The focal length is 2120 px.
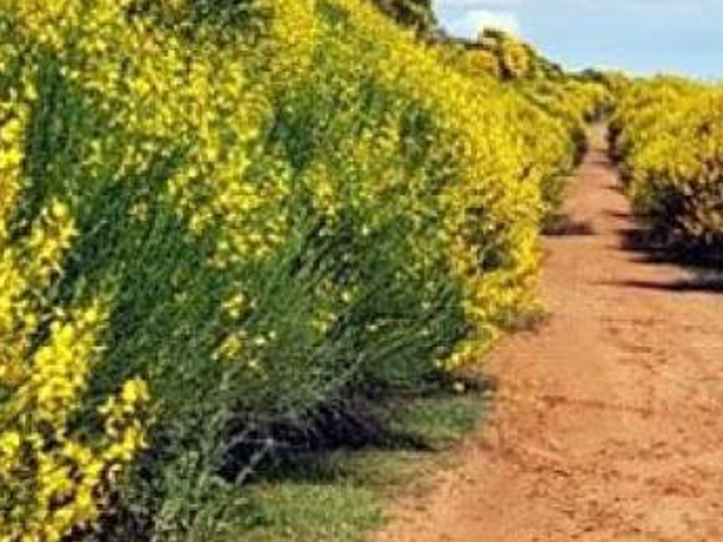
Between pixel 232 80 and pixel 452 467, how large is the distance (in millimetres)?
3209

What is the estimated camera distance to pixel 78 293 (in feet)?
29.8

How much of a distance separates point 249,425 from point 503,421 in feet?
13.2

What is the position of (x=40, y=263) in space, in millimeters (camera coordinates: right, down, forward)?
(-1169, -30, 8017)

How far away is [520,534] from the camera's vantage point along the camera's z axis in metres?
12.5

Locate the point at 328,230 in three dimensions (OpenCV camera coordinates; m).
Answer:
(-0.19, -0.25, 13.09)

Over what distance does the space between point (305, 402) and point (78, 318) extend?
6021mm

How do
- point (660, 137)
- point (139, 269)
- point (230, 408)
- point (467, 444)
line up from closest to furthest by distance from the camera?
point (139, 269)
point (230, 408)
point (467, 444)
point (660, 137)

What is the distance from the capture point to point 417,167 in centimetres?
1546

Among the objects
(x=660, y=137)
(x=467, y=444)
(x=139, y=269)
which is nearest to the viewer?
(x=139, y=269)

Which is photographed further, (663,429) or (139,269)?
(663,429)

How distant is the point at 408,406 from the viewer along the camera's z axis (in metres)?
16.4

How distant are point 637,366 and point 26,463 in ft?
41.6

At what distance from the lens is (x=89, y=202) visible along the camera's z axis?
9643 millimetres

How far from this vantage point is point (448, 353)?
51.6 ft

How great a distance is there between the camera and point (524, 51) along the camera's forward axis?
232ft

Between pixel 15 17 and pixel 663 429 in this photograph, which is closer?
pixel 15 17

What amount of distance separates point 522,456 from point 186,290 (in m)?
5.43

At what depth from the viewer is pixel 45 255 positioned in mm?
7279

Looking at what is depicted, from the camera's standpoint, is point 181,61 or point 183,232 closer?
point 183,232

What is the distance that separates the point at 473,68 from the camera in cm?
4382

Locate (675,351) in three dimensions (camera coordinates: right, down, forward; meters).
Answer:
(3.07, 0.80, 20.65)

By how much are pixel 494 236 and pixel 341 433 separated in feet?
8.13
